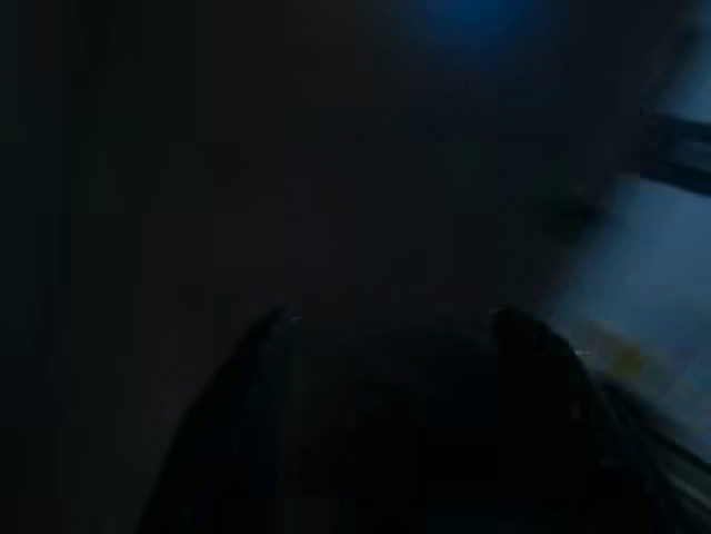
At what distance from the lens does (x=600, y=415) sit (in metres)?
0.07

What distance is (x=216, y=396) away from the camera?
0.239ft

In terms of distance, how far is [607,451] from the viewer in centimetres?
6.5

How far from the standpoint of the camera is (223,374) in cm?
7.8

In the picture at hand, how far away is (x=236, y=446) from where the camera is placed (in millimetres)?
66

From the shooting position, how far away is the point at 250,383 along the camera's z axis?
0.249 feet

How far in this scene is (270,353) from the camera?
0.09 meters
